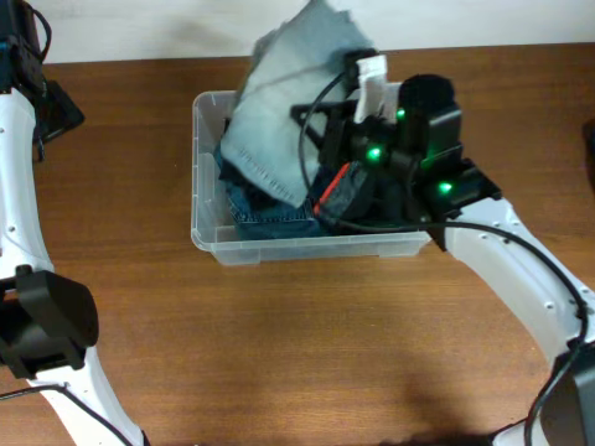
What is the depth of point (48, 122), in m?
0.70
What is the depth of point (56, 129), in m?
0.71
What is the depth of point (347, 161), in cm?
68.7
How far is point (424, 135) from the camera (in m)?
0.58
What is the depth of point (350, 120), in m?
0.65
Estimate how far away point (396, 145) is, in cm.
63.8
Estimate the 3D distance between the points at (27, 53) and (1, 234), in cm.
19.0
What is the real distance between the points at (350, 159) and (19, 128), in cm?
36.2
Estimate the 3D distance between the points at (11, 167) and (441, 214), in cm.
40.3
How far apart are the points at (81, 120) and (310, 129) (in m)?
0.30
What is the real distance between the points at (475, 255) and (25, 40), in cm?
52.1
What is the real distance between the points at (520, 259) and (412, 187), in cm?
14.5
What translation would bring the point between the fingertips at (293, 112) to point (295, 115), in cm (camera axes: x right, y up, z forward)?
0.3, -0.6, -0.6
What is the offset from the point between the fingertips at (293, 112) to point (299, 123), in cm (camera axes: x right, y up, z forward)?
0.8, -1.6, -0.7
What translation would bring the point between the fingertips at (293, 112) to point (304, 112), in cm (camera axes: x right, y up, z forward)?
1.4, -0.4, -1.8
